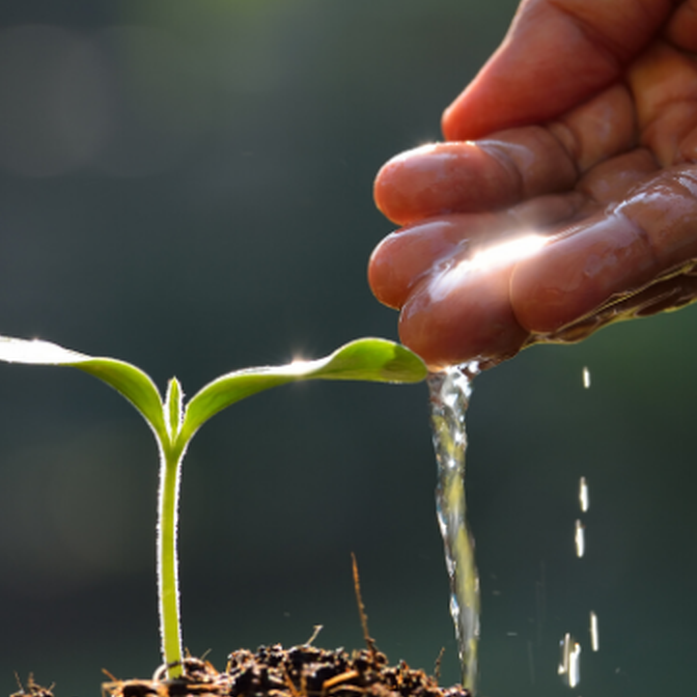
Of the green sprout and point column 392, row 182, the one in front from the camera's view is the green sprout.
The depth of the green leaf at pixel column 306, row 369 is 25 cm.
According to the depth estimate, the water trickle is 29 cm from the camera.
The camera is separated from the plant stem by 27 cm.
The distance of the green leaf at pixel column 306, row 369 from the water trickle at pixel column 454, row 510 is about 5 cm.
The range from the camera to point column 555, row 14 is 37 cm.
